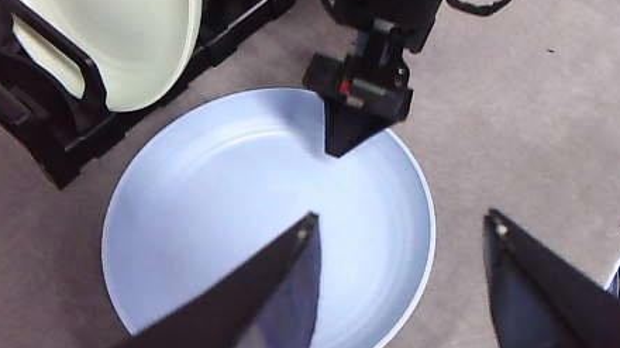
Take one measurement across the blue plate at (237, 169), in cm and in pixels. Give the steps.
True size ≈ 19.9 cm
Edges: (122, 180), (426, 278)
Size in pixels = √((426 - 122)² + (278 - 180)²) = 319 px
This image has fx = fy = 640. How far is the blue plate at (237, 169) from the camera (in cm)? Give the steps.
Depth = focal length · true size / size in pixels = 640 · 19.9 / 319 = 39.9 cm
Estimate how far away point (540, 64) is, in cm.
52.3
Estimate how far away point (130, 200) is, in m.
0.399
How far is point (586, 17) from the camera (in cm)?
55.9
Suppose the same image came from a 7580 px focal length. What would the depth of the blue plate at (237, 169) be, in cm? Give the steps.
Depth = focal length · true size / size in pixels = 7580 · 19.9 / 319 = 472.9 cm
